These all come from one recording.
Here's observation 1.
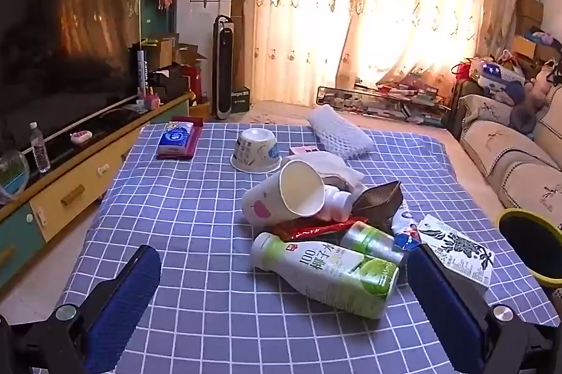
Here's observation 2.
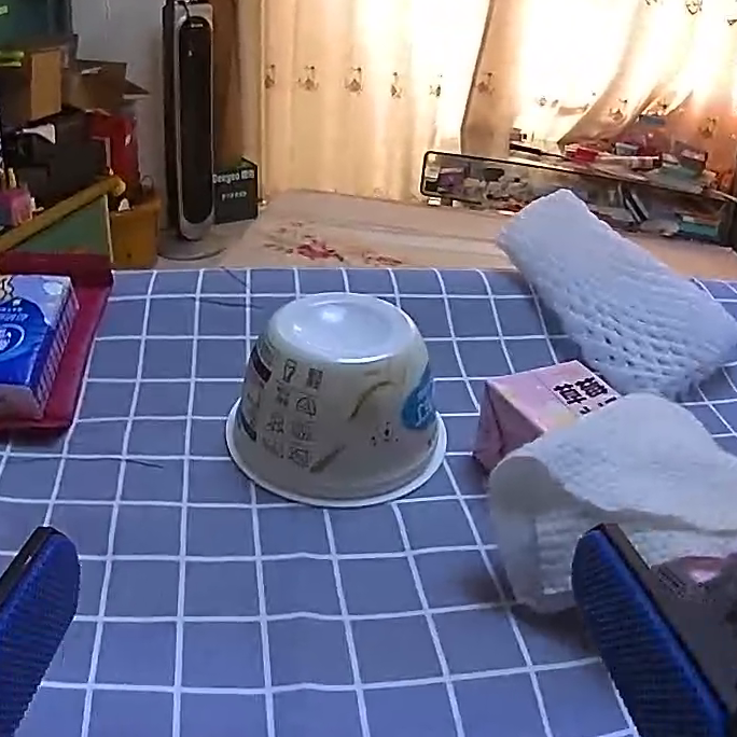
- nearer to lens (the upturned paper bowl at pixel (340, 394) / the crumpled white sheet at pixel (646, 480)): The crumpled white sheet
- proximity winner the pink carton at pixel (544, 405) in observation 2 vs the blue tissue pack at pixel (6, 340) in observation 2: The pink carton
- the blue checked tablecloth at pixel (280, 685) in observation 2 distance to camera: 17.5 cm
